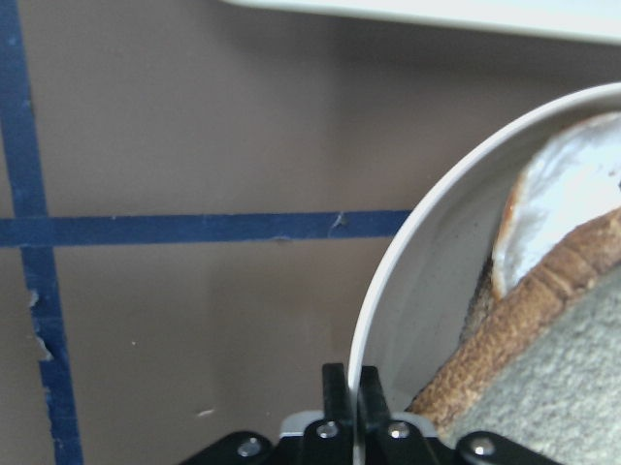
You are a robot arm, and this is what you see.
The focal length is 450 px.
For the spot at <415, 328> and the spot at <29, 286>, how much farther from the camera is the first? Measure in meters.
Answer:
0.023 m.
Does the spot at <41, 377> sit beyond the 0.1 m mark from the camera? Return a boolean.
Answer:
True
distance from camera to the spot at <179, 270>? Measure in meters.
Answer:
0.160 m.
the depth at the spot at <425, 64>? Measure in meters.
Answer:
0.155 m.
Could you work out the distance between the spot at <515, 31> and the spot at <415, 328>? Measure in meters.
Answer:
0.114 m.
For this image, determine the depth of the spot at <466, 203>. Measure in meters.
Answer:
0.166 m.
